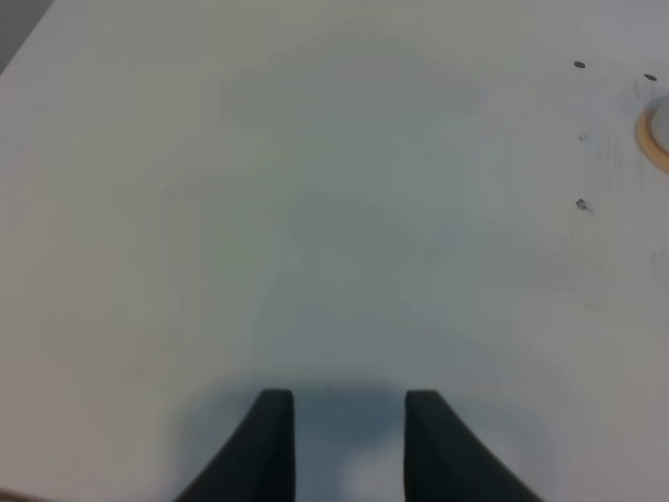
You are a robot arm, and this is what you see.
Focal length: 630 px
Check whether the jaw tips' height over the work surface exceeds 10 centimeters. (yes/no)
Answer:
Yes
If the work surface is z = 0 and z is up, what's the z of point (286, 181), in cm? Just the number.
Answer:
0.0
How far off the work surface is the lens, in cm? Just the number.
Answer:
32.0
